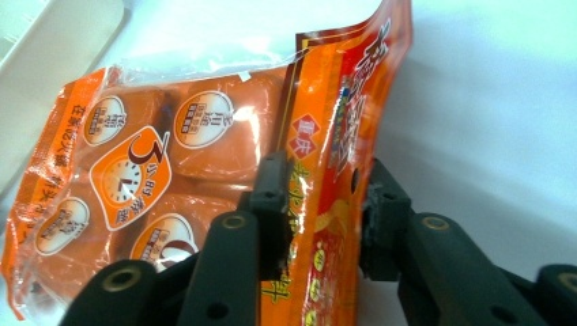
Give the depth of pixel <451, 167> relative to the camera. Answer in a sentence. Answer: Pixel <451, 167> sits 12.7cm from the camera.
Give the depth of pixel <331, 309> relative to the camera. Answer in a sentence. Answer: Pixel <331, 309> sits 8.9cm from the camera.
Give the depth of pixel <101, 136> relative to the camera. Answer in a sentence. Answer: Pixel <101, 136> sits 18.2cm from the camera.
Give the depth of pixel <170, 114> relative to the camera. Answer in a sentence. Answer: Pixel <170, 114> sits 16.7cm from the camera.
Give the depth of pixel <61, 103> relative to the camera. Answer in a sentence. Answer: Pixel <61, 103> sits 20.4cm from the camera.
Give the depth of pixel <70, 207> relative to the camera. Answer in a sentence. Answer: Pixel <70, 207> sits 17.1cm from the camera.
